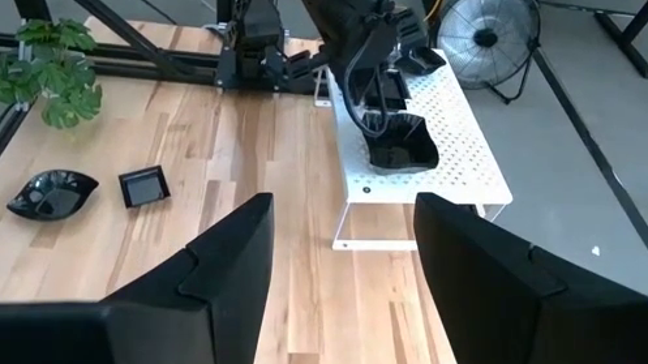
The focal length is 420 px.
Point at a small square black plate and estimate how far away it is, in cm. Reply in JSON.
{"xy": [144, 188], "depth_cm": 62.4}
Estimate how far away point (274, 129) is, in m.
0.76
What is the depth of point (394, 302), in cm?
56.8
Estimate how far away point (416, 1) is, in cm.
284.7
